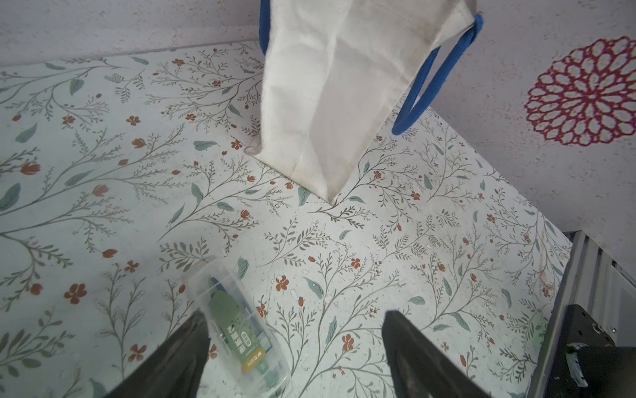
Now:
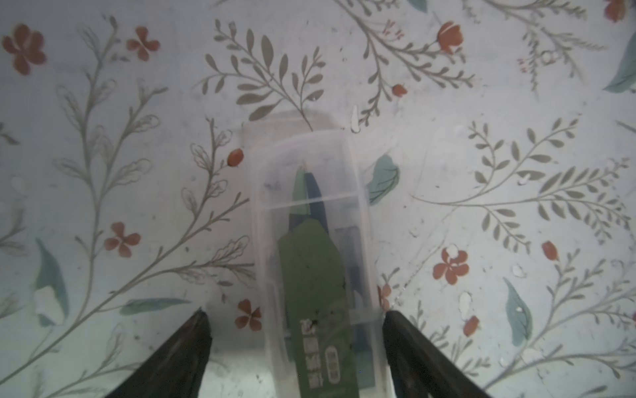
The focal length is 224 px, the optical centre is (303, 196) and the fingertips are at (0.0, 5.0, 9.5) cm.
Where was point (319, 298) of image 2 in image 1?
[230, 316]
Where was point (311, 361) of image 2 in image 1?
[237, 342]
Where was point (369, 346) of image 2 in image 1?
[259, 324]
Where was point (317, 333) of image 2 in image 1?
[235, 329]
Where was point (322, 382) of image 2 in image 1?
[245, 348]
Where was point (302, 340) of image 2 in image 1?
[230, 335]
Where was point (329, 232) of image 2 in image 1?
[228, 293]
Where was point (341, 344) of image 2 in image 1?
[246, 329]
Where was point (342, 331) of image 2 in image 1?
[244, 323]
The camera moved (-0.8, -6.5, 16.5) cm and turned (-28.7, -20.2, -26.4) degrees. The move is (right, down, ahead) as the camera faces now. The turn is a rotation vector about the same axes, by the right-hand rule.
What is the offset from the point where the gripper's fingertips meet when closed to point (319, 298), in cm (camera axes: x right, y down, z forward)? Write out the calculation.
In image 1: (230, 316)
Lens distortion: small
Corrected for the turn = (230, 316) rotated by (28.7, 20.2, 26.4) degrees = (299, 173)
Parallax in y = 173 - 298 = -125 px
Pixels from centre = 173 - 196 = -23 px
Depth = (focal length * move down - pixels from centre * move ahead) / parallax = (224 * (-6.5) - (-23) * 16.5) / (-125) = (-1456 - (-379.5)) / (-125) = -1076.5 / (-125) = 8.6 cm
Right of the camera ≈ 0.6 cm
Down from the camera ≈ 3.7 cm
From the fingertips = (right, down, depth) - fingertips = (0.6, 3.7, 8.6) - (0.0, 5.0, 9.5) = (0.6, -1.3, -0.9) cm
Would the fingertips close on that exact spot? maybe
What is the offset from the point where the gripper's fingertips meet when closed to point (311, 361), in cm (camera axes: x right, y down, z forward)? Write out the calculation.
In image 1: (237, 342)
Lens distortion: small
Corrected for the turn = (237, 342) rotated by (28.7, 20.2, 26.4) degrees = (297, 193)
Parallax in y = 193 - 361 = -168 px
Pixels from centre = 193 - 196 = -3 px
Depth = (focal length * move down - pixels from centre * move ahead) / parallax = (224 * (-6.5) - (-3) * 16.5) / (-168) = (-1456 - (-49.5)) / (-168) = -1406.5 / (-168) = 8.4 cm
Right of the camera ≈ 0.3 cm
Down from the camera ≈ 5.8 cm
From the fingertips = (right, down, depth) - fingertips = (0.3, 5.8, 8.4) - (0.0, 5.0, 9.5) = (0.3, 0.8, -1.1) cm
Would the fingertips close on that exact spot? yes
